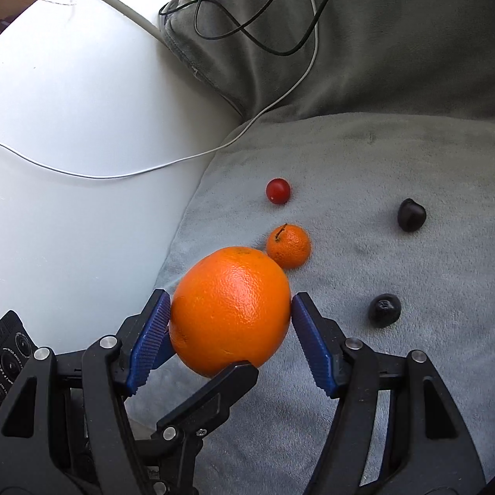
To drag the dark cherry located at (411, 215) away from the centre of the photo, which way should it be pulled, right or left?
right

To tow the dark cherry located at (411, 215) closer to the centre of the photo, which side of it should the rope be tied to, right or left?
left

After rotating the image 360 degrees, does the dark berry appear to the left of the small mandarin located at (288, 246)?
no

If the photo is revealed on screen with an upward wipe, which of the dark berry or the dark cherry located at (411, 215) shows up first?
the dark berry

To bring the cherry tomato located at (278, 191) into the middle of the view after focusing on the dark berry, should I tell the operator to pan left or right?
left

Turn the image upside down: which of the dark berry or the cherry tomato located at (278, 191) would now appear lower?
the cherry tomato

